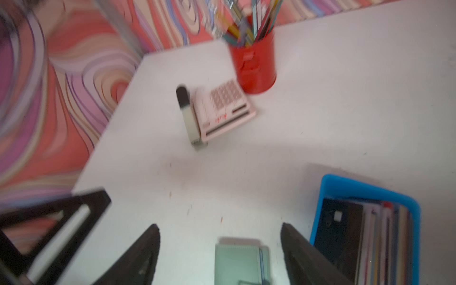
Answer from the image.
> how far r the fingers from the blue tray at column 339, row 187
In centimetres, please. Round it.
21 centimetres
